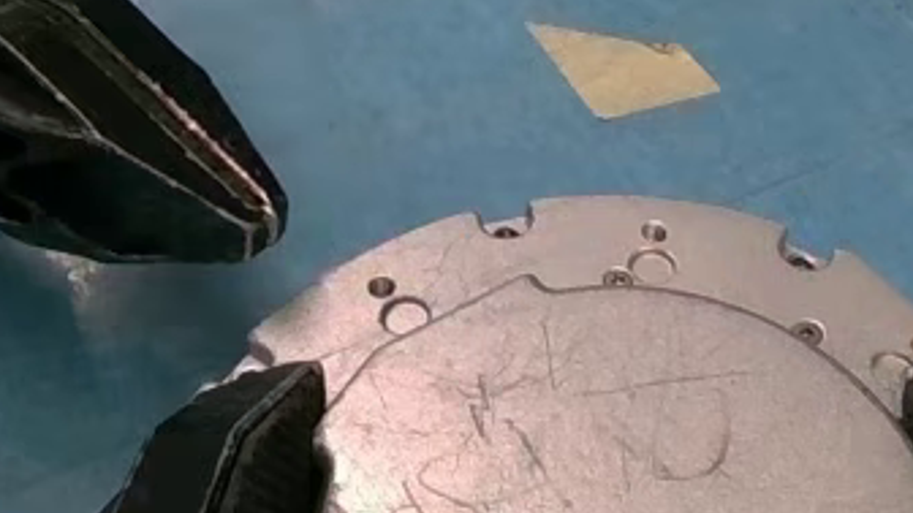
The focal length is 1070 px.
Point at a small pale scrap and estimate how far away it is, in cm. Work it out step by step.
Pixel: (626, 77)
Edges: (560, 69), (713, 92)
Size in pixels = √((713 − 560)² + (92 − 69)²) = 155 px
Physical size ≈ 2.8 cm
Depth = focal length × physical size ÷ size in pixels = 1070 × 2.8 ÷ 155 = 19.3 cm
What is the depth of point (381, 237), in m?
0.168
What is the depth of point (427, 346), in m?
0.104
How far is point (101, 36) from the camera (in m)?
0.111
